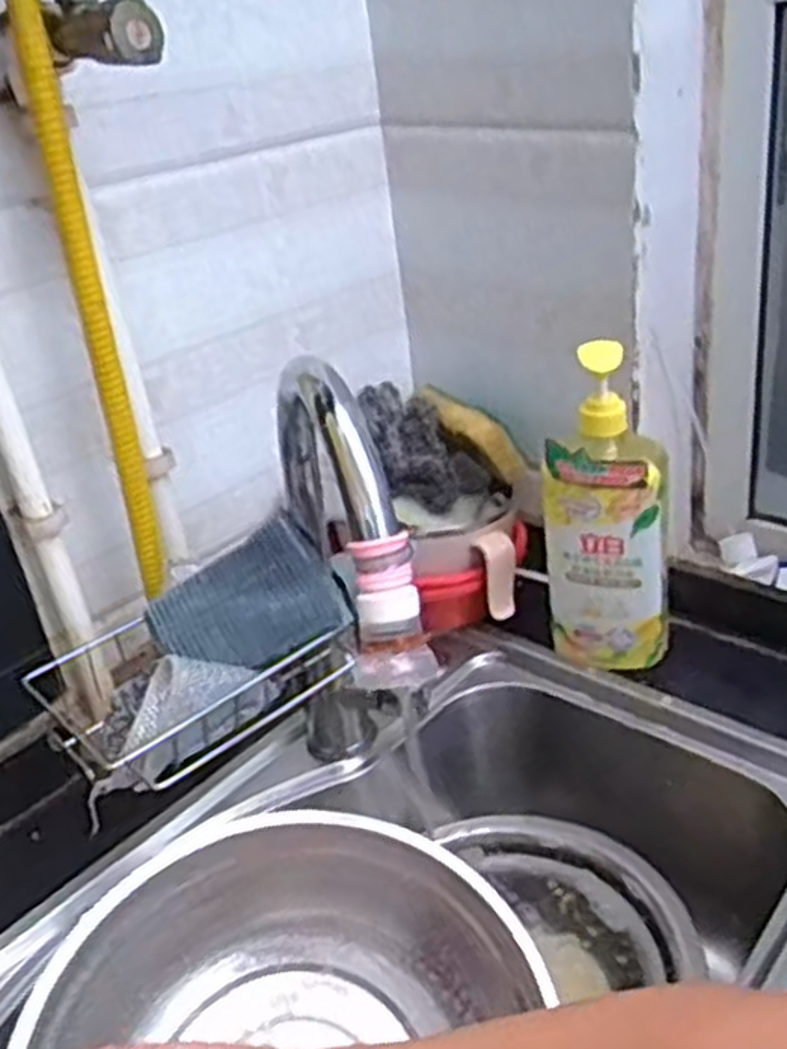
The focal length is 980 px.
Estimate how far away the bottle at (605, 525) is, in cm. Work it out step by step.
Endpoints: (607, 339), (607, 672)
Real span ≈ 25.9 cm
Apparent span = 672 − 339 = 333 px
Depth = focal length × real span ÷ apparent span = 980 × 25.9 ÷ 333 = 76.2 cm
